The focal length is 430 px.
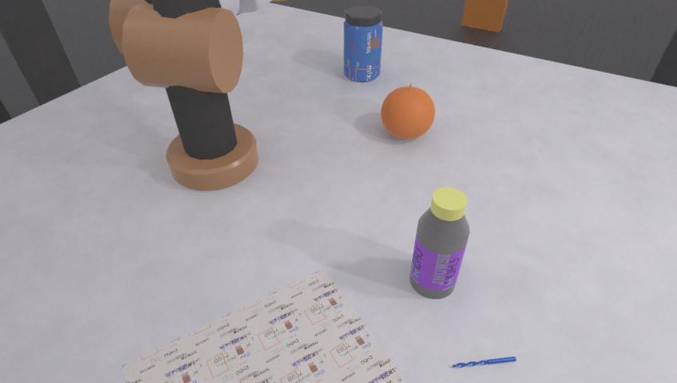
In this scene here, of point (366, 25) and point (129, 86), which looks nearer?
point (366, 25)

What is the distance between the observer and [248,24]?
1012 mm

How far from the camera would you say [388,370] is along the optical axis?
1.255 ft

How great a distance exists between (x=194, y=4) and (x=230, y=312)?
325mm

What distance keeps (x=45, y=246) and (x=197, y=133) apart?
21.6 centimetres

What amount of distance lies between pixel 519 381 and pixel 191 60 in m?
0.444

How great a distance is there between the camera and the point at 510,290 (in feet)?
1.460

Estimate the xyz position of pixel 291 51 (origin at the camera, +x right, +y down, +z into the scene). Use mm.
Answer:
(-97, -291, 895)

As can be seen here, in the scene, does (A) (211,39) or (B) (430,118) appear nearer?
(A) (211,39)

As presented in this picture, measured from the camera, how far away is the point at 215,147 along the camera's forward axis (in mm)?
553

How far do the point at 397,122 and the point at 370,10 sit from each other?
0.811 feet

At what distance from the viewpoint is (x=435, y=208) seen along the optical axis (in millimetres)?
376

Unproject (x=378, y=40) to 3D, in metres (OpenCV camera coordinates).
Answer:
(0.068, -0.261, 0.741)

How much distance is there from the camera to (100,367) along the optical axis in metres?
0.388

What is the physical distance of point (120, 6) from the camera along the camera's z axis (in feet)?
1.674

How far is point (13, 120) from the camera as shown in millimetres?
707

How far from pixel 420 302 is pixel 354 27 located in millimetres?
486

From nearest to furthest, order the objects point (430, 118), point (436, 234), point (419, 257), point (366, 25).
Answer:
point (436, 234) < point (419, 257) < point (430, 118) < point (366, 25)

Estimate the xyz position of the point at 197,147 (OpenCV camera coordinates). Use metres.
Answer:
(-0.179, -0.056, 0.548)

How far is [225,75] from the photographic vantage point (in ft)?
1.617

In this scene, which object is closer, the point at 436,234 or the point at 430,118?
the point at 436,234

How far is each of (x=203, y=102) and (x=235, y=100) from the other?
0.243 m

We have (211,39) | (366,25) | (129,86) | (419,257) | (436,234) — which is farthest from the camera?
(129,86)
